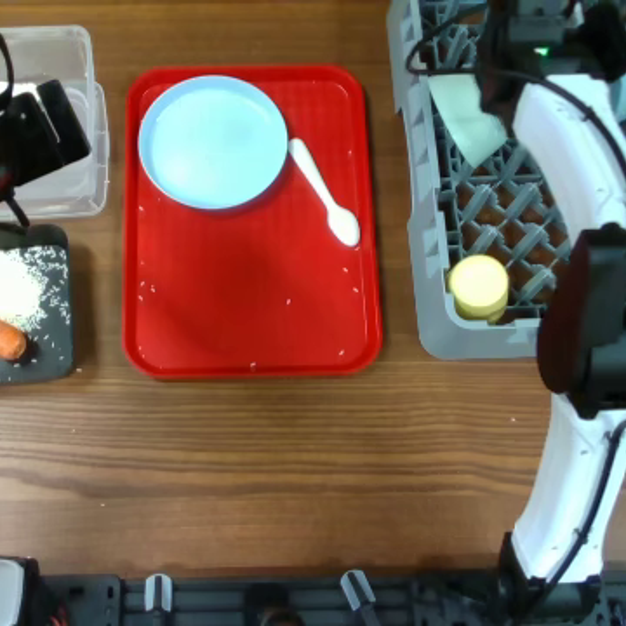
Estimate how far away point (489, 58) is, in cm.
69.7
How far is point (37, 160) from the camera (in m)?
0.658
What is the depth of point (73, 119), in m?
0.667
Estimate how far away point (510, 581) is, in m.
0.703
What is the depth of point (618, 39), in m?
0.735
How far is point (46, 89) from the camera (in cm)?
66.6
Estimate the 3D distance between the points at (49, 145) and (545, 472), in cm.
48.5
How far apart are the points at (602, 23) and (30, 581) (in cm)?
73.3
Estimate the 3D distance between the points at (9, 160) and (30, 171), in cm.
5.4
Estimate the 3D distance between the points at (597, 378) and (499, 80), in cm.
26.9
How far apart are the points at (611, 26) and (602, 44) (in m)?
0.017
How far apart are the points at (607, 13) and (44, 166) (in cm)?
53.5
